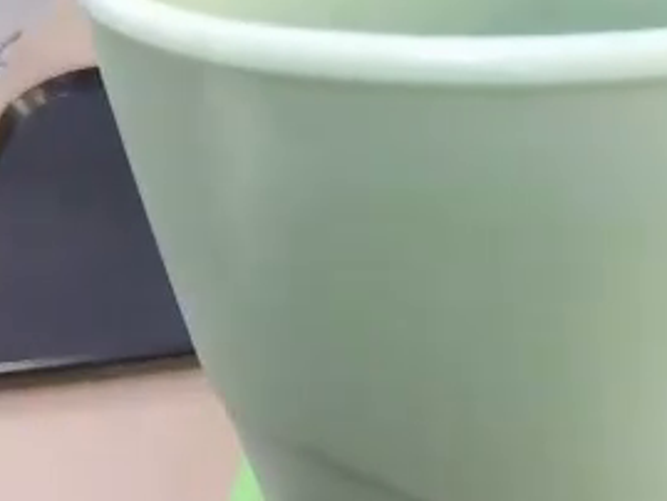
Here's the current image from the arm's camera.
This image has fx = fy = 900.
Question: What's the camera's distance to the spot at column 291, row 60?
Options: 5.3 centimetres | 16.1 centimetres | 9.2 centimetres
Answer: 5.3 centimetres

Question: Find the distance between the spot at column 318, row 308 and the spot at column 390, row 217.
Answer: 1.1 centimetres.

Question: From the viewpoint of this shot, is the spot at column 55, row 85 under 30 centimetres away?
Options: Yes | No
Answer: No

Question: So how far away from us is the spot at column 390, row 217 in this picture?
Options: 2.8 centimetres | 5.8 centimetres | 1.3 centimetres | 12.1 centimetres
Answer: 5.8 centimetres

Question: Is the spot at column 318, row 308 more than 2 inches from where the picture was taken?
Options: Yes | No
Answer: Yes

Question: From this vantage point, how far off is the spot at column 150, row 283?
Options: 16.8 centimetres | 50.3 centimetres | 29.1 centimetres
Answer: 50.3 centimetres

